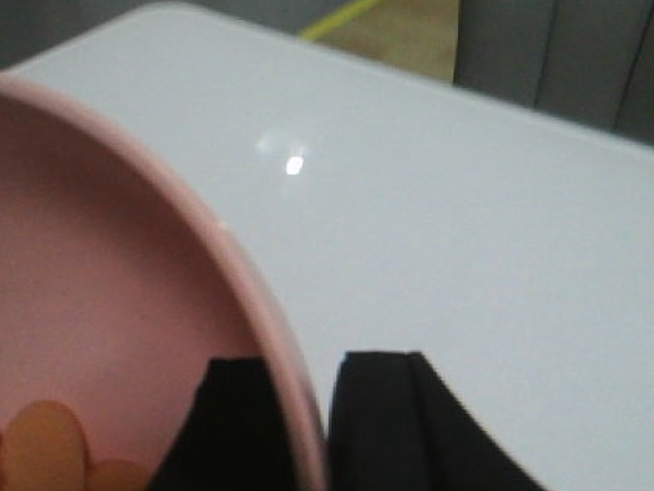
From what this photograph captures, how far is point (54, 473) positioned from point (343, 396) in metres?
0.072

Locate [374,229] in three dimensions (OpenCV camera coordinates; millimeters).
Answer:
(32, -11, 518)

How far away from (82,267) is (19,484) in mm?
43

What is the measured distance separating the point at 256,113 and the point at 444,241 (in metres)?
0.217

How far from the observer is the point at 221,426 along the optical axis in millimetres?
90

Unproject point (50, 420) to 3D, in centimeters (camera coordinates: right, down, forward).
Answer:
(-5.3, 3.3, 14.5)

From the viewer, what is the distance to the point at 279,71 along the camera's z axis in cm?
69.0

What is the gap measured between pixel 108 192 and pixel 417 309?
0.354 metres

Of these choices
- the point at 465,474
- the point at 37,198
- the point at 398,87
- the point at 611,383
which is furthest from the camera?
the point at 398,87

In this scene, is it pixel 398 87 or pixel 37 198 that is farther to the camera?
pixel 398 87

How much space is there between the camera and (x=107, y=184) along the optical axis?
0.118m

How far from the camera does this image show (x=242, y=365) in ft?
0.334

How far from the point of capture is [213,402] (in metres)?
0.094

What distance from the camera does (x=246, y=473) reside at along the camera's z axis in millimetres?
84

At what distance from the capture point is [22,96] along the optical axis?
0.335 feet

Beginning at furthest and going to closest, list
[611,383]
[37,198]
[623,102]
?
[623,102] > [611,383] > [37,198]

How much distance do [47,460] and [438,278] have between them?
1.179ft

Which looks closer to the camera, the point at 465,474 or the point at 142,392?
the point at 465,474

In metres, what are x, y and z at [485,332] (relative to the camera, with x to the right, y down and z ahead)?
(0.091, 0.050, 0.445)

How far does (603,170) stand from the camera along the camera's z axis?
57.3cm

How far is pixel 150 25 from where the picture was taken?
0.761 meters

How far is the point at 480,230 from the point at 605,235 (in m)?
0.082

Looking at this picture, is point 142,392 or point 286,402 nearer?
point 286,402
